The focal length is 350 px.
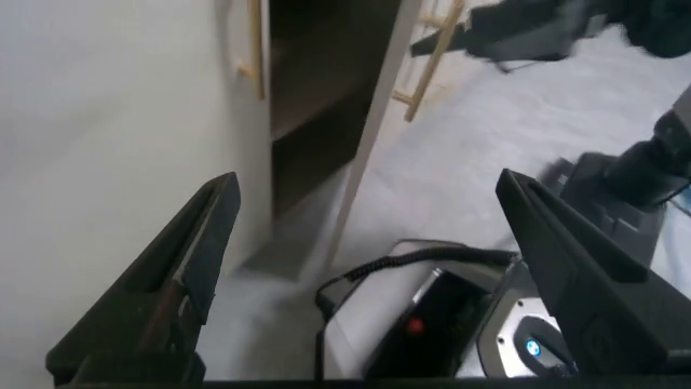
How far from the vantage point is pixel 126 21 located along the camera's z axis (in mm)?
239

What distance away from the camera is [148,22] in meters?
0.253

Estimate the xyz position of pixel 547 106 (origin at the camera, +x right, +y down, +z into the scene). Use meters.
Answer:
(0.768, -0.353, 1.302)

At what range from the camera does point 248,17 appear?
325mm

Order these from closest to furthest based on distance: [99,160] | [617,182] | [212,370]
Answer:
[99,160], [617,182], [212,370]

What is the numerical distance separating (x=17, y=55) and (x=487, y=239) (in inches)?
39.12

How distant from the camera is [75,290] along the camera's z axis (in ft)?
1.263

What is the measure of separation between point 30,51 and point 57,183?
0.118 meters

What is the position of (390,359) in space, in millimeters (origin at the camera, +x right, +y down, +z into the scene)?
(81, 277, 606)

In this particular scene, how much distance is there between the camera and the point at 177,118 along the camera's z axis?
1.129 ft

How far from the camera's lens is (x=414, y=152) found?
1.050 metres

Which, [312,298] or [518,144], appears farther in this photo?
[518,144]

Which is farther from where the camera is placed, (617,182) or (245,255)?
(245,255)

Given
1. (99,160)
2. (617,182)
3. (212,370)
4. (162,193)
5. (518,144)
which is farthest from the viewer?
(518,144)

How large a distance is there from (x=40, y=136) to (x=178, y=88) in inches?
4.53

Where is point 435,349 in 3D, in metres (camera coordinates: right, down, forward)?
(0.169, 0.275, 0.642)

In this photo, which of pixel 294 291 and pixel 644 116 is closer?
pixel 294 291

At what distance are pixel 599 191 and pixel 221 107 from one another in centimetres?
56.1

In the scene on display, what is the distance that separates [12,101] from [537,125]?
1377 mm

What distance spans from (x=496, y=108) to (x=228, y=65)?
110.6 cm

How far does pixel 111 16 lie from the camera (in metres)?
0.229

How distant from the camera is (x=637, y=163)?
0.497 m

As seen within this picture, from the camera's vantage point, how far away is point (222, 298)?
0.773 meters
